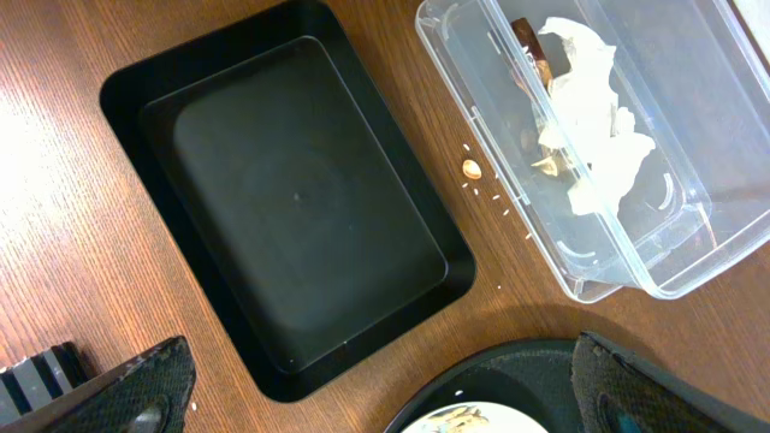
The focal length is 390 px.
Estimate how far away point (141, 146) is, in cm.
30.8
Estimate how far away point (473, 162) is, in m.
0.36
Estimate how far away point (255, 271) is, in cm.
31.8
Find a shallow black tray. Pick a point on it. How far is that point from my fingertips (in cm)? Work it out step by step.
Where the fingertips would meet: at (382, 355), depth ~ 9.5 cm
Shallow black tray: at (325, 248), depth ~ 33.0 cm
Forward = object depth - fingertip depth = 33.0 - 9.5 = 23.5 cm
Right of the fingertips ~ -5.0 cm
Down from the fingertips ~ -0.7 cm
Straight-line distance = sqrt(forward**2 + right**2 + down**2) = sqrt(23.5**2 + (-5.0)**2 + (-0.7)**2) = 24.0 cm
